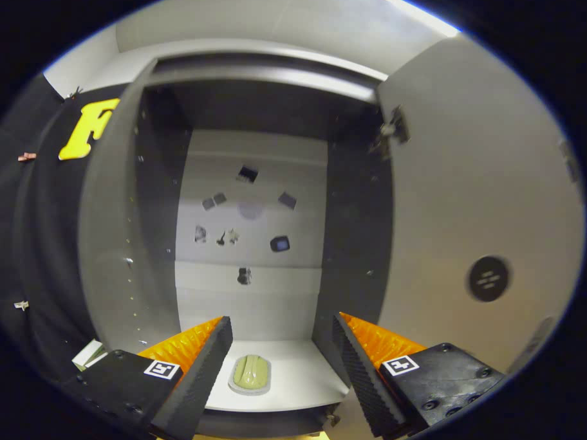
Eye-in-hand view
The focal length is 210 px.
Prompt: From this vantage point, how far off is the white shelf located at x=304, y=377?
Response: 30.6 centimeters

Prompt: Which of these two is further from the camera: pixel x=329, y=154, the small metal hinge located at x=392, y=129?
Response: pixel x=329, y=154

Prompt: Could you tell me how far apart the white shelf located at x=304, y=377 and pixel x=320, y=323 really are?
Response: 16.2 centimeters

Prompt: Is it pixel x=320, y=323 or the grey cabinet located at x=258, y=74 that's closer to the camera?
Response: the grey cabinet located at x=258, y=74

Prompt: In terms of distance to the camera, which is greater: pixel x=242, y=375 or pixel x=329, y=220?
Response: pixel x=329, y=220

